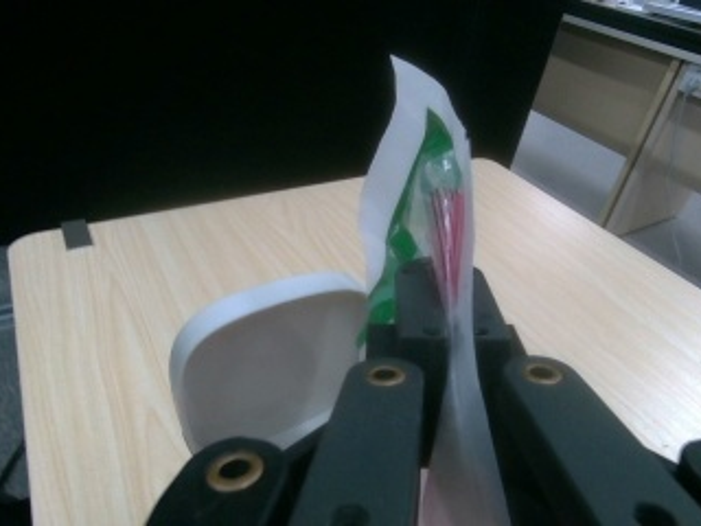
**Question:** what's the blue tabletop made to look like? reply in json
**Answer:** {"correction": "the tabletop isn't blue, it's a light tan", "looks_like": "wood grain"}

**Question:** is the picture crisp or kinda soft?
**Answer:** a bit soft and grainy

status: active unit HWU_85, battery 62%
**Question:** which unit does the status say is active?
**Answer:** HWU_85

**Question:** Say whether pixel 268,215 is located less than 1200mm from the camera that shot this.
**Answer:** yes

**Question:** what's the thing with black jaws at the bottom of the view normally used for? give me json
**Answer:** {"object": "gripper", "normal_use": "grasping and holding things"}

